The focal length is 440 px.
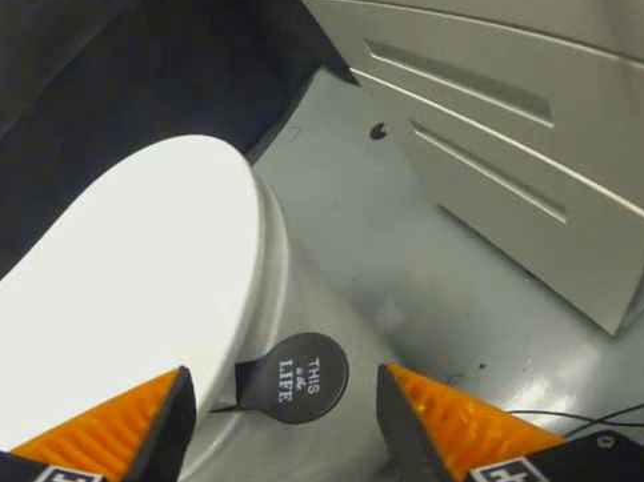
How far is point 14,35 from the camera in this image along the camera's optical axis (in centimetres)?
63.7

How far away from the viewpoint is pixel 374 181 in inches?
30.92

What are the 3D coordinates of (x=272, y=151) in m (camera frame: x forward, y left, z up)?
(0.986, 0.113, 0.238)

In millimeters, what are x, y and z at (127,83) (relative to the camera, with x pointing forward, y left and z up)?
(845, 435, 397)

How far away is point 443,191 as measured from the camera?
58.7 cm

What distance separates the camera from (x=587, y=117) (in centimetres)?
20.9

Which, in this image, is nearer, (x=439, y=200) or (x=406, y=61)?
(x=406, y=61)

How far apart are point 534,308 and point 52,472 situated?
22.82 inches

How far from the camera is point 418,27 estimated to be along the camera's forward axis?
277mm

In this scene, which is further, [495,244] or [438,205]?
[438,205]

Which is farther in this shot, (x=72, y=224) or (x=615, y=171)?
(x=72, y=224)

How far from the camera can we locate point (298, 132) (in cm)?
97.5

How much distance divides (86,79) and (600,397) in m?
1.121

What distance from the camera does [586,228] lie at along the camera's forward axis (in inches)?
12.35

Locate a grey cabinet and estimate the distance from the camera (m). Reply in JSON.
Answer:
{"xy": [531, 81], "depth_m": 0.227}

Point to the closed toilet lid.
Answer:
[118,281]

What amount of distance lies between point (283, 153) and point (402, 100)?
0.559 m

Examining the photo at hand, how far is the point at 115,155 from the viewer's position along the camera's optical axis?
905mm

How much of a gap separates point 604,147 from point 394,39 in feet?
0.664
